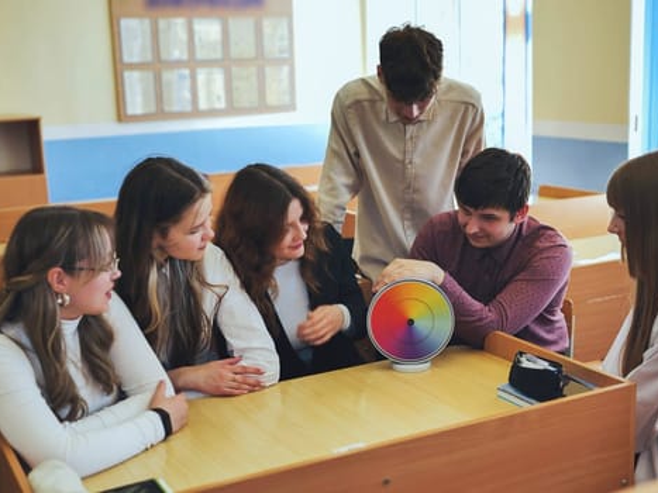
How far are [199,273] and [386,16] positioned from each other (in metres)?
5.50

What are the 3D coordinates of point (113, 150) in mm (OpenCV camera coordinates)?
(-1575, -705, 6429)

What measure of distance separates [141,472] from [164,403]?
0.20m

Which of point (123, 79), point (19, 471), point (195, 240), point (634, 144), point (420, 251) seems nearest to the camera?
point (19, 471)

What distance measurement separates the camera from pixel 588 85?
16.3ft

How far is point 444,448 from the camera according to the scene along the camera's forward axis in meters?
1.47

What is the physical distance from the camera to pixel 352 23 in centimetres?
718

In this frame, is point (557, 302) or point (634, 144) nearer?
point (557, 302)

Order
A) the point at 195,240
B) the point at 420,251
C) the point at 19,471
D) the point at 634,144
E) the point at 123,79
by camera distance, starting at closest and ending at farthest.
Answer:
1. the point at 19,471
2. the point at 195,240
3. the point at 420,251
4. the point at 634,144
5. the point at 123,79

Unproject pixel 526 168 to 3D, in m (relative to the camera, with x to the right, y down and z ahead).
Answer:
(0.47, -0.18, 2.09)

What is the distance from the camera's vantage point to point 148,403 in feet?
5.60

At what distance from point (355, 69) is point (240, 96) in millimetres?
1062

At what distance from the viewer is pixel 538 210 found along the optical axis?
4127mm

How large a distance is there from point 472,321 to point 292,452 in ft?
2.03

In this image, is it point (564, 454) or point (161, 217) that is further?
point (161, 217)

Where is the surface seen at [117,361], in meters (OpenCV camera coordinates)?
(-0.42, 0.23, 1.76)

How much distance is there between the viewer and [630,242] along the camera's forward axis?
188 centimetres

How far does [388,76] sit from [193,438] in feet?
3.66

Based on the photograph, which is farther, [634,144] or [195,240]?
[634,144]

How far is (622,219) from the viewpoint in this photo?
74.7 inches

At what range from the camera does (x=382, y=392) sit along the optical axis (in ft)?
6.02

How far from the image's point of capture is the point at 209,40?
21.7 ft

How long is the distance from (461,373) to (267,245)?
0.55 m
